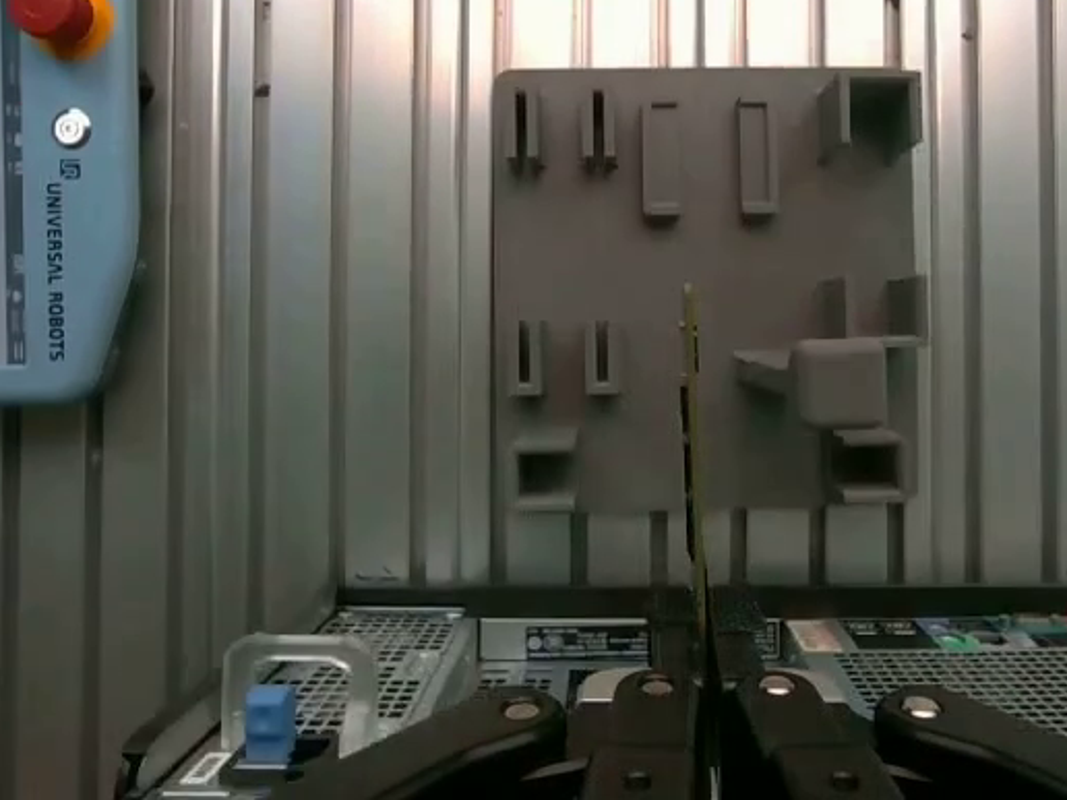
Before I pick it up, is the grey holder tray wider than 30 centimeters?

no

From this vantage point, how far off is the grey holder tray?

Estimated at 39.8 centimeters.

